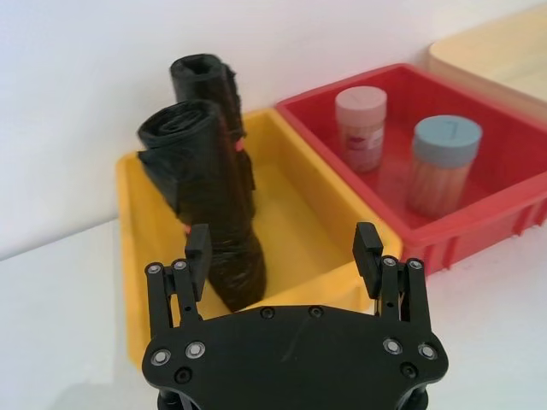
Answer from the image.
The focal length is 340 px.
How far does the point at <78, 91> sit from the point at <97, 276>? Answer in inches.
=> 7.0 inches
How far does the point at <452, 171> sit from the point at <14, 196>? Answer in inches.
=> 16.7 inches
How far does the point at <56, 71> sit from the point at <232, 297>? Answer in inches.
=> 9.8 inches
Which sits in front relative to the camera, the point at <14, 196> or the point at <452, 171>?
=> The point at <452, 171>
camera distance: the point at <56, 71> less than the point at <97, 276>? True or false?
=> True
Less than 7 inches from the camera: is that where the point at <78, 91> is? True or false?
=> False
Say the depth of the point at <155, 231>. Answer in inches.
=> 13.4 inches
